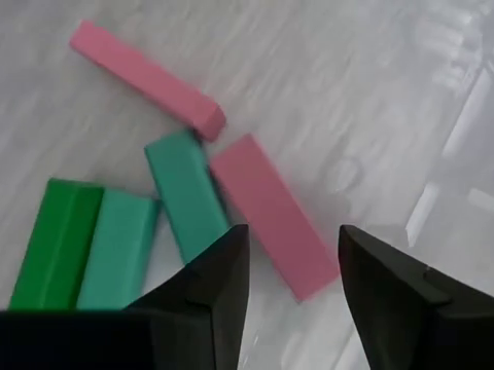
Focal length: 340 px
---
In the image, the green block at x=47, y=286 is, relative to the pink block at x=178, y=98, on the left.
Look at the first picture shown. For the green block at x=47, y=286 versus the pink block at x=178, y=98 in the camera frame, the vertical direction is down.
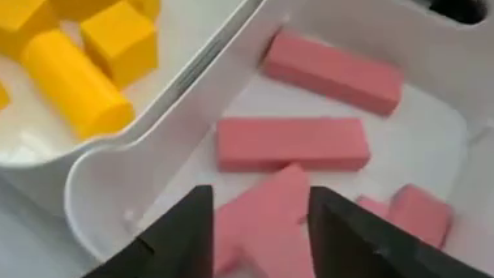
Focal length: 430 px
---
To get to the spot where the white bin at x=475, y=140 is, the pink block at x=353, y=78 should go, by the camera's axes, 0.065 meters to the right, 0.034 meters down and 0.006 meters back.
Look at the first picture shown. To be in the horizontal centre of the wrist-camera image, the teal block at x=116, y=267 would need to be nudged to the right.
